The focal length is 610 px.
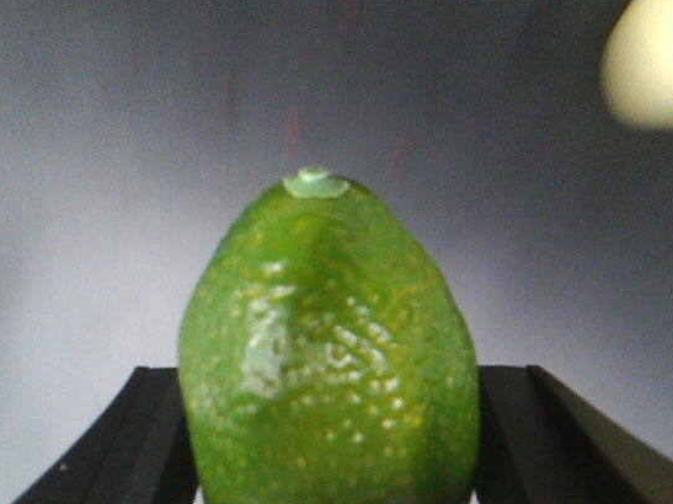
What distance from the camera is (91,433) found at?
0.331 ft

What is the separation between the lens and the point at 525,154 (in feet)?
1.038

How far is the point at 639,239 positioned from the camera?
33.0 centimetres

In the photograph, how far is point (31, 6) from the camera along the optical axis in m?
0.318

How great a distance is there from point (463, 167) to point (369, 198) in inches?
8.70

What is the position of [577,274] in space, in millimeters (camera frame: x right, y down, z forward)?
(132, 13, 335)

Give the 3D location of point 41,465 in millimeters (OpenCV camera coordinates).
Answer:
(-172, 124, 356)

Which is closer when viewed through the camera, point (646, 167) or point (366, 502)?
point (366, 502)

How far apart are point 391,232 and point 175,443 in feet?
0.165

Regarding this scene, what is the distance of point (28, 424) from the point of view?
355mm

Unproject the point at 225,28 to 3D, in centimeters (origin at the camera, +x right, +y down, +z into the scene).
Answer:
(-5.7, -11.6, 31.5)

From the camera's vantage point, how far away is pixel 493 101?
1.026 ft

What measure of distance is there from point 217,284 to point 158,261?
24.9 centimetres

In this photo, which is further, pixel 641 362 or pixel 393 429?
pixel 641 362

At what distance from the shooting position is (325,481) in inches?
3.63

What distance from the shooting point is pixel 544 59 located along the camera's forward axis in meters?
0.308

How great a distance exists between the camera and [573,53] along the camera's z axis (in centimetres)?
30.6

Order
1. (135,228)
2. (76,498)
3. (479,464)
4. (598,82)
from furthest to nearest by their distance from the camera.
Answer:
(135,228) → (598,82) → (479,464) → (76,498)

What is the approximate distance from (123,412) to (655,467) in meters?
0.083

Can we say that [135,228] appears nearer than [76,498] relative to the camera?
No

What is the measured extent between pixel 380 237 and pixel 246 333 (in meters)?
0.028

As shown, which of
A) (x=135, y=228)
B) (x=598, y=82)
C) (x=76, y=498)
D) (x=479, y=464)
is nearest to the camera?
(x=76, y=498)

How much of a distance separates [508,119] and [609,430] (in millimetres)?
243
